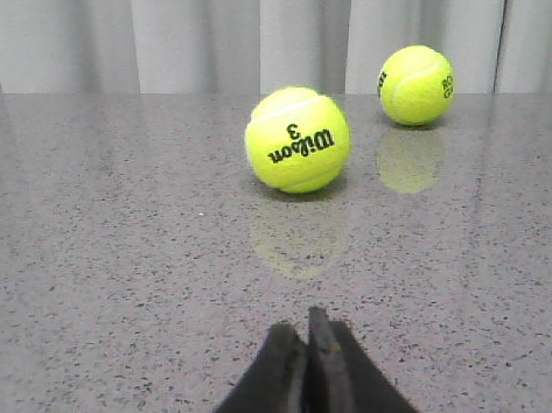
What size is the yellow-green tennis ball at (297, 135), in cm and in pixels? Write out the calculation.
True size ≈ 7.0 cm
Endpoints: (297, 88), (297, 193)
Size in the image = 193 − 88 = 105 px
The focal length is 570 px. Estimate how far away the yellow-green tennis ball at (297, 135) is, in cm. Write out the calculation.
Distance from the camera = focal length × true size / size in the image = 570 × 7.0 / 105 = 38.0 cm
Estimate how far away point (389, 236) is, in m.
0.341
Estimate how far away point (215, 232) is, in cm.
34.9
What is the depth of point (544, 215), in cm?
36.0
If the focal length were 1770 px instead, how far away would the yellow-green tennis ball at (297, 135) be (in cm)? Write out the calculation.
Distance from the camera = focal length × true size / size in the image = 1770 × 7.0 / 105 = 118.0 cm
